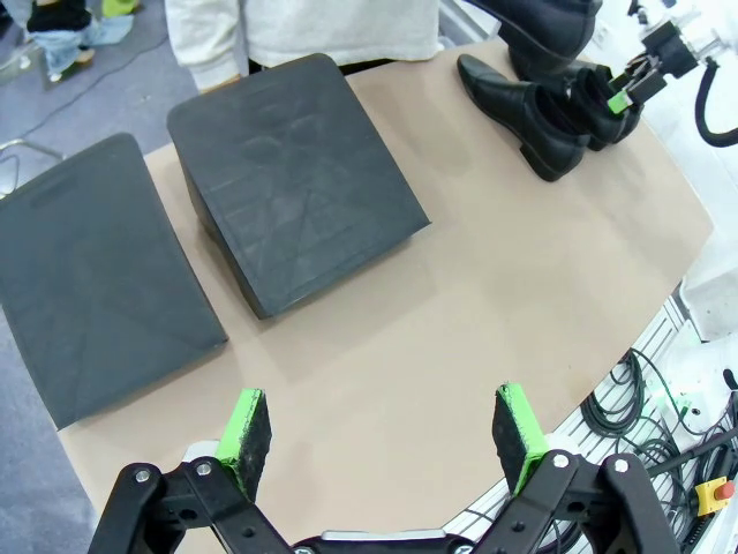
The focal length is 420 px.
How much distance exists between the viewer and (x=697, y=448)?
642 mm

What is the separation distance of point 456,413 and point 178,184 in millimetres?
448

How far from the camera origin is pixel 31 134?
127.2 centimetres

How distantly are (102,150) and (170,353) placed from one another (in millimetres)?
225

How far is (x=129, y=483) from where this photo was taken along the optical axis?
8.2cm

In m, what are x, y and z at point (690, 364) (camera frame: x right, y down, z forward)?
(0.649, 0.167, 0.651)

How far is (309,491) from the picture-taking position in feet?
1.348

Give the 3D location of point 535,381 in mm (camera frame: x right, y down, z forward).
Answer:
(217, 130, 502)

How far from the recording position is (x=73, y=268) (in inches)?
13.44

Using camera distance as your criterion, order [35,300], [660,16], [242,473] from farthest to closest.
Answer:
[660,16], [35,300], [242,473]

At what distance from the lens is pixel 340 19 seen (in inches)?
20.38

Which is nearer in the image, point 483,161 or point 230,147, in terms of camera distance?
point 230,147

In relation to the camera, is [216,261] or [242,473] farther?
[216,261]

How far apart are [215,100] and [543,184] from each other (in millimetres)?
495

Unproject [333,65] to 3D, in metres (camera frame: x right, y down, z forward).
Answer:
(-0.042, -0.261, 0.456)

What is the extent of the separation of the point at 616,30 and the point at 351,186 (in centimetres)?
157.5

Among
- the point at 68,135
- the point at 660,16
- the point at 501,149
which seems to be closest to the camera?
the point at 660,16

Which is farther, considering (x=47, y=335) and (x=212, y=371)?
(x=212, y=371)

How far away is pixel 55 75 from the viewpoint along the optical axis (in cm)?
133.9

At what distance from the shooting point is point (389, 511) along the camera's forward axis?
1.372 feet

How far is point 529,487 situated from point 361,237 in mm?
379

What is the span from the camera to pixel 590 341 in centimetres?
53.8

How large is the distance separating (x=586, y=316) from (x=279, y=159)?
0.467 meters
